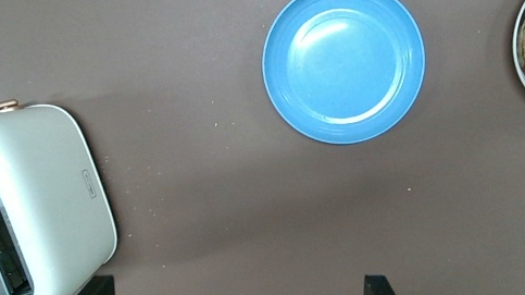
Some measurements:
Suppose the blue plate at 345,59 moved straight down the image without any sideways drift. Would it end up in the left half of the frame?
No.

In photo terms, if a rope tied to the toaster is pulled rightwards, does the toaster move toward the centre or away from the centre?
Toward the centre.

Would a gripper nudging the toaster straight to the image's vertical midline push it right or left?
Right.

